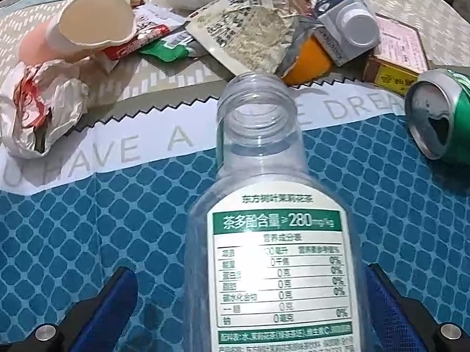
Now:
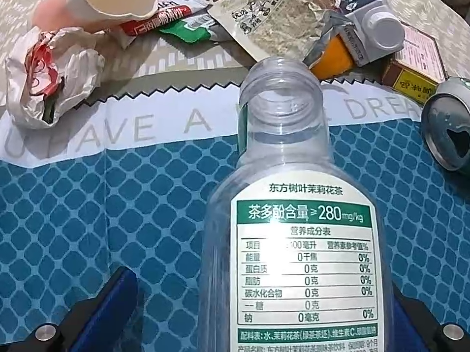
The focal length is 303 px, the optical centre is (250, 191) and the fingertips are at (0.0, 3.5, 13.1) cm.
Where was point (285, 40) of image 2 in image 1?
[259, 49]
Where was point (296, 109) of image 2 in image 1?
[271, 122]
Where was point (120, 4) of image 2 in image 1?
[97, 33]
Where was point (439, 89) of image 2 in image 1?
[418, 79]
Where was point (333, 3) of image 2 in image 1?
[310, 5]
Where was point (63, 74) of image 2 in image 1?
[50, 106]
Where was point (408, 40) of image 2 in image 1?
[389, 33]
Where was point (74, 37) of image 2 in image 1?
[57, 69]
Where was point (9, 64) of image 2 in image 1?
out of view
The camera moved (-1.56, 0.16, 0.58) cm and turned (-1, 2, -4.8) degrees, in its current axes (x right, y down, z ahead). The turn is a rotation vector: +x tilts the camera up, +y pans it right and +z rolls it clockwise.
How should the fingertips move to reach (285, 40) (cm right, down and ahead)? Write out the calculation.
In image 1: (259, 49)
Lens distortion: too large to triangulate
Depth by eye ≈ 18.2 cm
Right of the camera ≈ 2.4 cm
Down from the camera ≈ -10.1 cm
Offset = (right, down, depth) − fingertips = (2.4, -10.1, 18.2) − (0.0, 3.5, 13.1) = (2.4, -13.6, 5.1) cm
Is that point where the fingertips would close? no
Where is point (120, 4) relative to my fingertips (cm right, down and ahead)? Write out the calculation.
In image 1: (97, 33)
Lens distortion: too large to triangulate
Depth by eye ≈ 15.2 cm
Right of the camera ≈ -8.2 cm
Down from the camera ≈ -11.9 cm
Offset = (right, down, depth) − fingertips = (-8.2, -11.9, 15.2) − (0.0, 3.5, 13.1) = (-8.2, -15.4, 2.1) cm
Is that point where the fingertips would close? no
